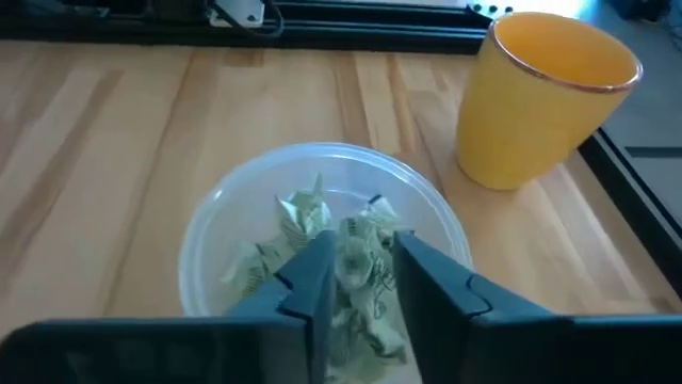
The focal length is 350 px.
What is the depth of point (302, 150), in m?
0.159
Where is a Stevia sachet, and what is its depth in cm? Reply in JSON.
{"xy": [352, 261], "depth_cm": 13.4}
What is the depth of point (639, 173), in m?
0.263
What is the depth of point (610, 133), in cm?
29.1
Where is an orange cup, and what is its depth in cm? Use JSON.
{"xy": [538, 101], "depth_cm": 19.1}
